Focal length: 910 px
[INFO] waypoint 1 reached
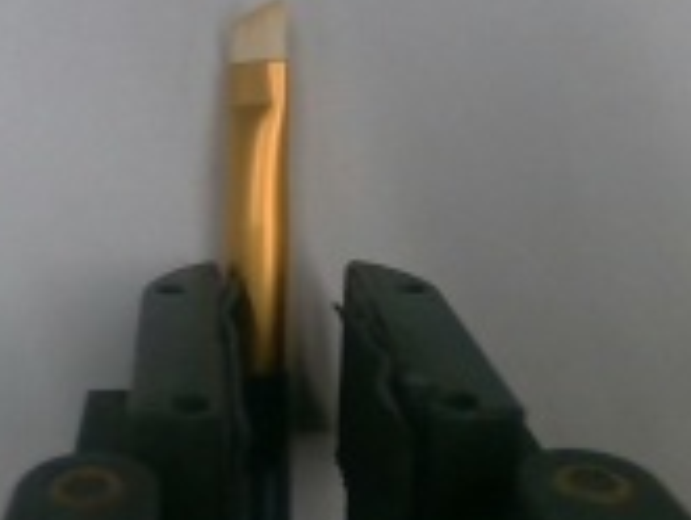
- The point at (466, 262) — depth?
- ~0.120m.
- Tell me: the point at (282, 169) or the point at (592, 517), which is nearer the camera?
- The point at (592, 517).
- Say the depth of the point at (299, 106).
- ~0.112m.
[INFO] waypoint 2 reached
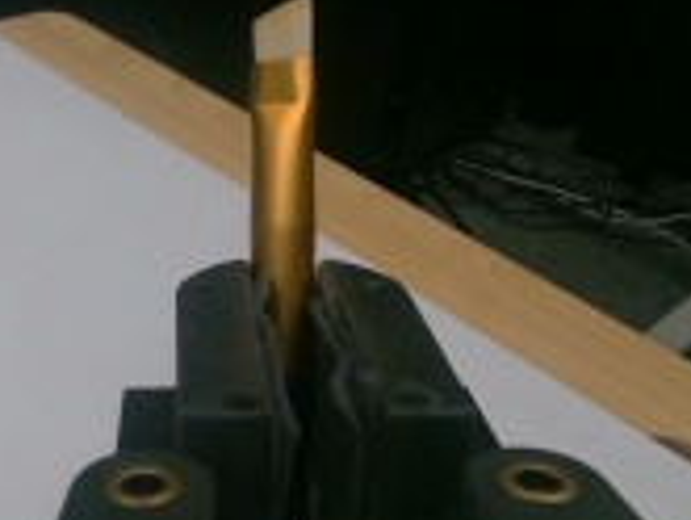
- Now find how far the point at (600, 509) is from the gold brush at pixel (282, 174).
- ~0.042m.
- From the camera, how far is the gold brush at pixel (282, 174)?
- ~0.090m.
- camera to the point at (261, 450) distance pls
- ~0.075m.
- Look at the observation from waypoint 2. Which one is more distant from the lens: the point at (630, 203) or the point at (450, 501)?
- The point at (630, 203).
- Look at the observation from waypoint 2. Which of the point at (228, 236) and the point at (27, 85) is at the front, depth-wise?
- The point at (228, 236).
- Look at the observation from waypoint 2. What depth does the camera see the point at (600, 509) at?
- ~0.068m.
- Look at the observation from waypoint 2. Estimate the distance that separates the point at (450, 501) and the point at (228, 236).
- ~0.390m.
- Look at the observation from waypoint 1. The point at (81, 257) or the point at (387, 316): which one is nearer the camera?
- The point at (387, 316).
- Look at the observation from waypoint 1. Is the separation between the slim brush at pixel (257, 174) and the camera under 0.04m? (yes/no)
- No.
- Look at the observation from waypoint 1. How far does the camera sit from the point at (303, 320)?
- ~0.104m.
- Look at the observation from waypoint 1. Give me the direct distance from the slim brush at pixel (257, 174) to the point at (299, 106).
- ~0.013m.
